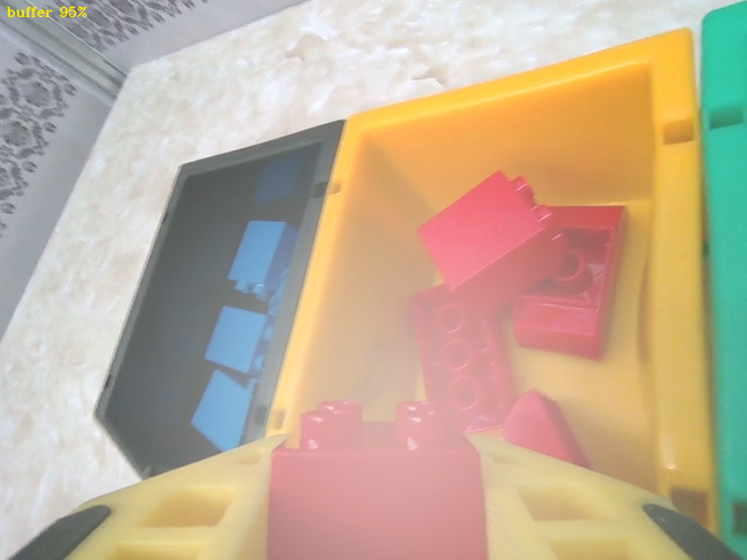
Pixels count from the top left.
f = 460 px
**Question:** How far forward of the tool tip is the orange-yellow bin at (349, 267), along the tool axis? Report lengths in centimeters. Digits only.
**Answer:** 9.3

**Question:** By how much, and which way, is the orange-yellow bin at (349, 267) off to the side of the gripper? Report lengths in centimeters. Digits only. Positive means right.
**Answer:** -0.9

